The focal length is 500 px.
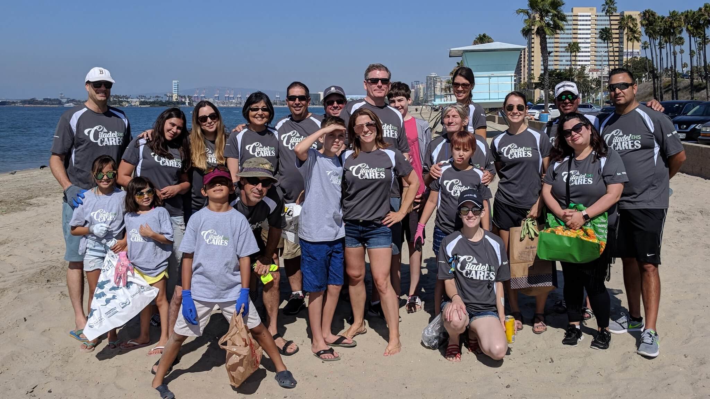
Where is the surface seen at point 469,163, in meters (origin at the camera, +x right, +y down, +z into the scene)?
(1.10, -0.35, 4.80)

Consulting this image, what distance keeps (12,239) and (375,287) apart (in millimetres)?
6781

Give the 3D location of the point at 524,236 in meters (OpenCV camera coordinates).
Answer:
(1.58, 0.34, 4.70)

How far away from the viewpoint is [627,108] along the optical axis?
456cm

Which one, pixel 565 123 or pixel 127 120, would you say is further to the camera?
pixel 127 120

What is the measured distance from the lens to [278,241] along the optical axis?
4.52 m

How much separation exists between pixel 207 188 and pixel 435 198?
2185 mm

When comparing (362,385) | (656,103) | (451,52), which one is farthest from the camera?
(451,52)

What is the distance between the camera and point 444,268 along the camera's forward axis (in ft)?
14.6

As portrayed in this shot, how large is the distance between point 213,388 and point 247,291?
34.7 inches

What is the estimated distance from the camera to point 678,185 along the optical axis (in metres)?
11.2

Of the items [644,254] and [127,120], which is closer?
[644,254]

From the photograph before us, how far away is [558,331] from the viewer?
4906 mm

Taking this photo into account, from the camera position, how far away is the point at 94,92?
4793 mm

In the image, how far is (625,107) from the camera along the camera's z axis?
456cm

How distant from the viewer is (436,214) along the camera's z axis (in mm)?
5008

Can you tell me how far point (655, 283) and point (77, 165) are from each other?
5443 mm

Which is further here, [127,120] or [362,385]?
[127,120]

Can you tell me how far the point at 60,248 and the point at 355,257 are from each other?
594 cm

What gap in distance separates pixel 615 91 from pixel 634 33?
76.0 metres

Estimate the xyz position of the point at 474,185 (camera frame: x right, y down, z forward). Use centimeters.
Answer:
(110, -13, 467)

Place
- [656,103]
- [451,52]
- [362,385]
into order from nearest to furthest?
[362,385] < [656,103] < [451,52]

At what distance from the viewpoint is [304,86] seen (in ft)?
17.7
